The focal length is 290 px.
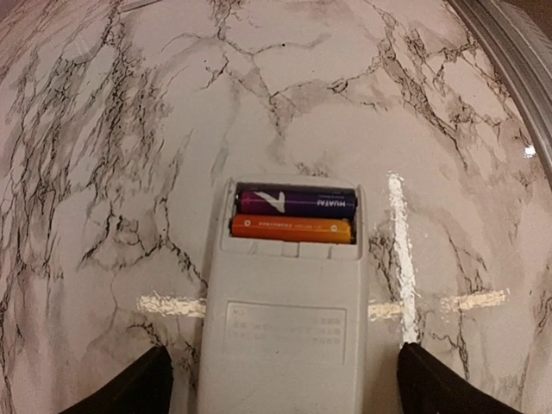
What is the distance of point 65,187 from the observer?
129 millimetres

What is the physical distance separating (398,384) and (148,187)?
13.5cm

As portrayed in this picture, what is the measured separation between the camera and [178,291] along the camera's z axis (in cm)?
10.8

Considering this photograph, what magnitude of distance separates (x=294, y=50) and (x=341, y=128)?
68 mm

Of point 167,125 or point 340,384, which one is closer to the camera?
point 340,384

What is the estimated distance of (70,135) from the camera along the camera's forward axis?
0.471 ft

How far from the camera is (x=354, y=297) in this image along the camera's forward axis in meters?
0.09

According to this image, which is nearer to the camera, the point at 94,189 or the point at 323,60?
the point at 94,189

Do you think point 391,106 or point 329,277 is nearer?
point 329,277

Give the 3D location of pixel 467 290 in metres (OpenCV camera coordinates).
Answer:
(0.079, 0.033, 0.104)

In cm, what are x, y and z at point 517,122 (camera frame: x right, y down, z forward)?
(15.1, -5.8, 13.9)

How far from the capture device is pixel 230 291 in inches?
3.62

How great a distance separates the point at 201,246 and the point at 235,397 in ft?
0.20

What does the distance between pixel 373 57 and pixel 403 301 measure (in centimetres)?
14.3

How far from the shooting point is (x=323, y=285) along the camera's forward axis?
9.2 cm

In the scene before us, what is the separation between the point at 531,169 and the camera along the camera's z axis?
0.412 feet

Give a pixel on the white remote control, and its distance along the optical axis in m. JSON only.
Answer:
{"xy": [285, 319], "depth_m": 0.088}

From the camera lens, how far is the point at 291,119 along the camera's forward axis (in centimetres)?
13.9
